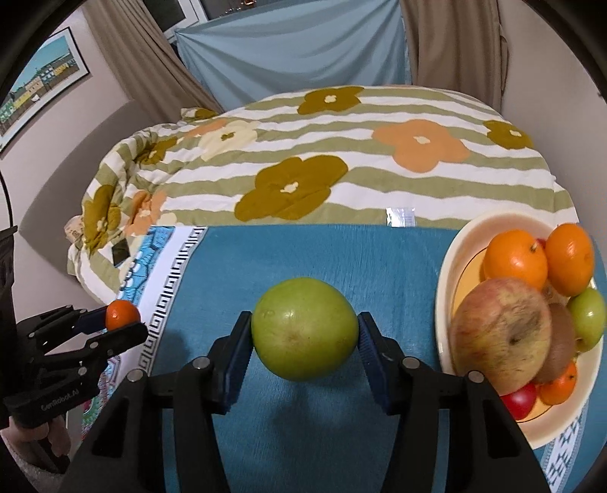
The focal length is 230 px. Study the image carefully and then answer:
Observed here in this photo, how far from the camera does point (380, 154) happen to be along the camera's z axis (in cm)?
54.5

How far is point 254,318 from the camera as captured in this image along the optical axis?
104 mm

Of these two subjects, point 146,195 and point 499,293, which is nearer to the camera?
point 499,293

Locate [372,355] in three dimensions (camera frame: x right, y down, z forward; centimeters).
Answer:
(2.7, 3.9, 8.5)

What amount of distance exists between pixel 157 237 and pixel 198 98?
138.3cm

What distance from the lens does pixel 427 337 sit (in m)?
0.150

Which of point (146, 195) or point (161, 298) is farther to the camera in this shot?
point (146, 195)

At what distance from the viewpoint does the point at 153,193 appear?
0.787 m

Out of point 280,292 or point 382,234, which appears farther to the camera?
point 382,234

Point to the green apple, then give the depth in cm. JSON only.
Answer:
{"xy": [304, 328], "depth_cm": 9.2}

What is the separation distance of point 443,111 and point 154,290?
0.962m

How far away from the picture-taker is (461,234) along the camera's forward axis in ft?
0.487

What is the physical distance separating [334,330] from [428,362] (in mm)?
100

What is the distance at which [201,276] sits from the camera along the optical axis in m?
0.235

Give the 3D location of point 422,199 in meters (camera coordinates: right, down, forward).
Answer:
(0.263, -0.134, 0.456)

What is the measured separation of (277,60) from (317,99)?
1.716 ft

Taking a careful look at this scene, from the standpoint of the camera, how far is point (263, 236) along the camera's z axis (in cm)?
24.7

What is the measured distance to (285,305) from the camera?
3.84 inches
